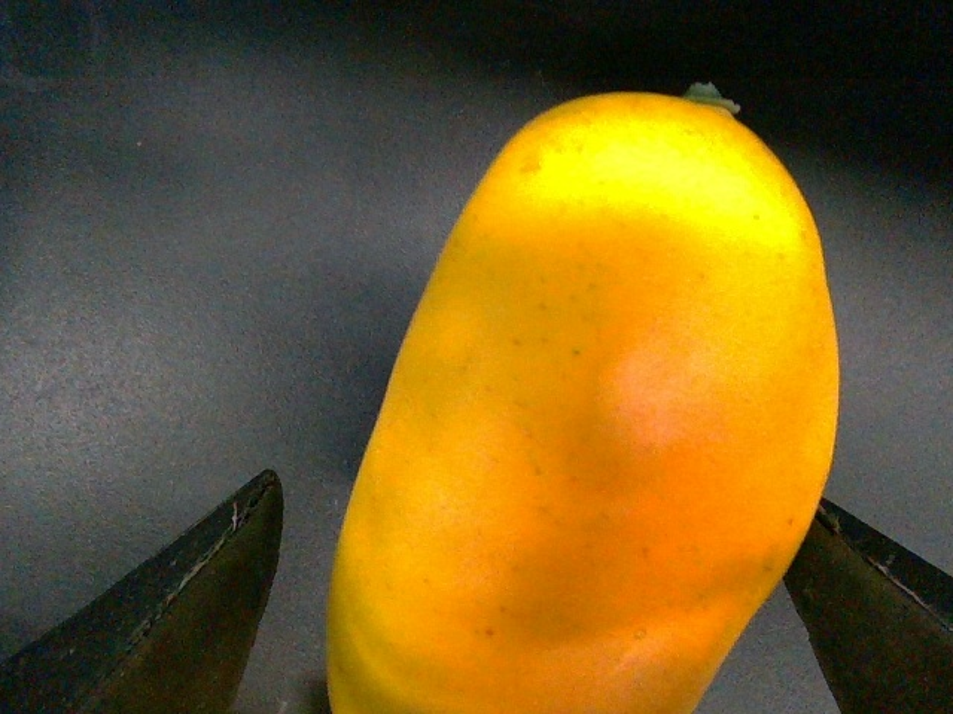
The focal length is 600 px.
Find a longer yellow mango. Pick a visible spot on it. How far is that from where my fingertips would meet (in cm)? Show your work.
Where the fingertips would meet: at (523, 497), depth ≈ 10.0 cm
Longer yellow mango: at (593, 475), depth ≈ 6.4 cm
Forward = object depth − fingertip depth = 6.4 − 10.0 = -3.6 cm
Right of the fingertips ≈ 0.5 cm
Down from the fingertips ≈ -1.0 cm
Total distance = √(forward² + right² + down²) = √((-3.6)² + 0.5² + (-1.0)²) = 3.8 cm
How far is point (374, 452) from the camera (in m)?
0.080
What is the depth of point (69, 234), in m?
0.125
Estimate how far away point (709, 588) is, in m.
0.070
